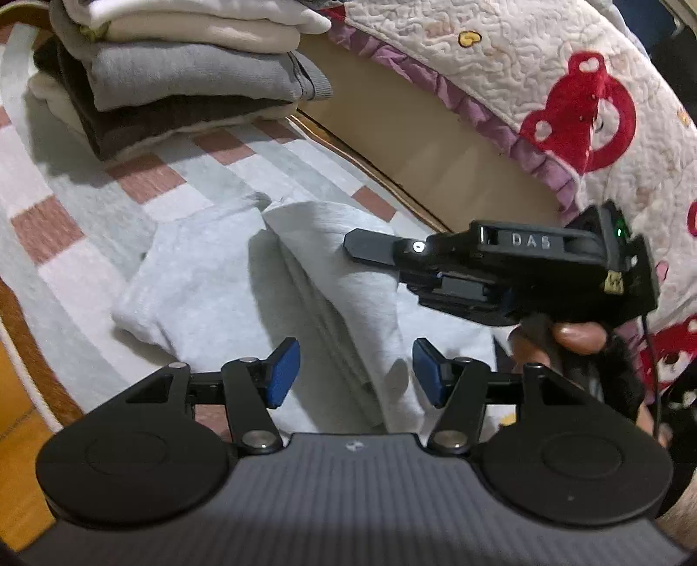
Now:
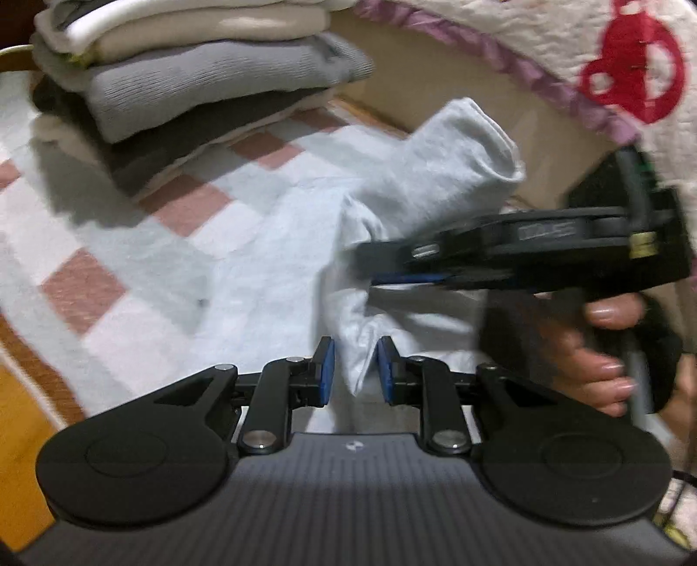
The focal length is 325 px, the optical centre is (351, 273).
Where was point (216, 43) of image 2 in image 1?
[201, 45]
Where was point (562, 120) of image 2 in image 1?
[501, 161]
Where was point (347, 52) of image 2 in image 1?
[312, 73]
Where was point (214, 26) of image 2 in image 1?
[204, 30]
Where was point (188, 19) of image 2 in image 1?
[184, 20]
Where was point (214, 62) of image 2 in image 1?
[196, 61]
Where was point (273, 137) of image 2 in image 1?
[232, 137]
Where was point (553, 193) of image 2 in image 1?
hidden
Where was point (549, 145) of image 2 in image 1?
[485, 182]
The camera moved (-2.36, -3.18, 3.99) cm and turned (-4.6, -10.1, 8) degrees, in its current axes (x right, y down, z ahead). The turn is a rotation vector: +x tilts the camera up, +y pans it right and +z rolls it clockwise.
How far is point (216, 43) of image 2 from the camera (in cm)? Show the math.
Same point in image 1: (201, 45)
Lens distortion: too large to triangulate
Depth by eye ≈ 20.4 cm
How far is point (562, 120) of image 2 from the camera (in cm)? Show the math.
Same point in image 1: (501, 161)
Lens distortion: too large to triangulate
Depth by eye ≈ 40.3 cm
